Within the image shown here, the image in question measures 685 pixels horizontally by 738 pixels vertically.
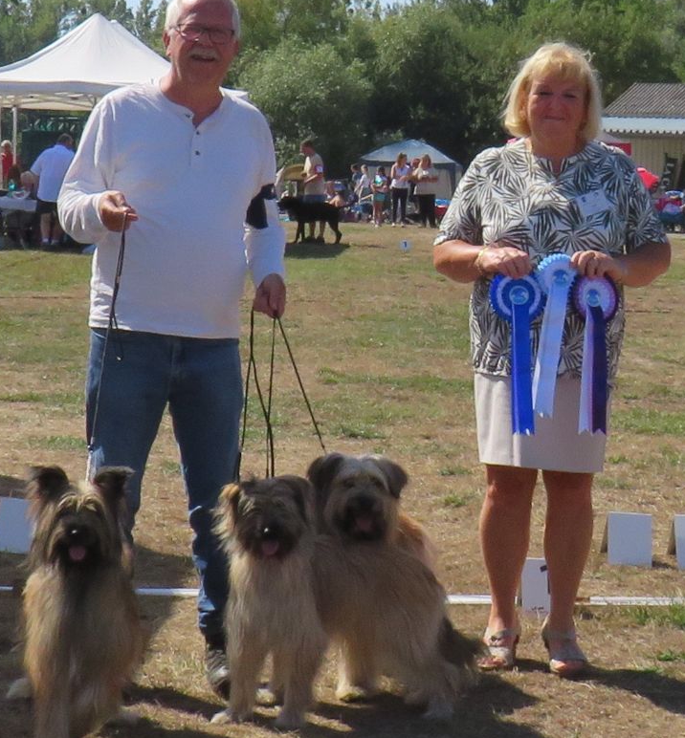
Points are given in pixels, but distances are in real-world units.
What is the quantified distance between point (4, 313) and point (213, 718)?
10647 mm

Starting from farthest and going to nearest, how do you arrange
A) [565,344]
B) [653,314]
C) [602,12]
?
[602,12], [653,314], [565,344]

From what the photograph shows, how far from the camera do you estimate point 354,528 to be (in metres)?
4.11

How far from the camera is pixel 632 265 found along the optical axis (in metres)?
4.31

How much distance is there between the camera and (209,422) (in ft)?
13.9

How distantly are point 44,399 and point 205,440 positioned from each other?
5489mm

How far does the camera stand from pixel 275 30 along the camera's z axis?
66325 mm

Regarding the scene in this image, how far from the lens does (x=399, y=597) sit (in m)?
4.14

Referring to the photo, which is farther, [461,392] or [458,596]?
[461,392]

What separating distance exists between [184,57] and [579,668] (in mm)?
2262

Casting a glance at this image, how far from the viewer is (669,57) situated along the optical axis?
76.0m

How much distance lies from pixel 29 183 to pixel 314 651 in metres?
19.2

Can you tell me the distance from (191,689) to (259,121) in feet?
5.72

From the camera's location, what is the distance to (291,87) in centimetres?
4936

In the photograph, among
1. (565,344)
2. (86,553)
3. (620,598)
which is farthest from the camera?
(620,598)

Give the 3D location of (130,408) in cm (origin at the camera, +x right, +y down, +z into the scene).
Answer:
(-62, 12, 416)

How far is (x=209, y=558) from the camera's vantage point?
14.3 feet

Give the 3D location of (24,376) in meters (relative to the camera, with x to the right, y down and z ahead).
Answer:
(-2.34, 0.05, 10.50)

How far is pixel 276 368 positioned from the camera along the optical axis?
37.1 ft

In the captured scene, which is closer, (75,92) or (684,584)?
(684,584)

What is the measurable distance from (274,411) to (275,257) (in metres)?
4.96

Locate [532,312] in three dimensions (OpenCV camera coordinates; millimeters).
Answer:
(570, -171, 4290)

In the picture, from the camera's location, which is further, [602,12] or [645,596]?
[602,12]
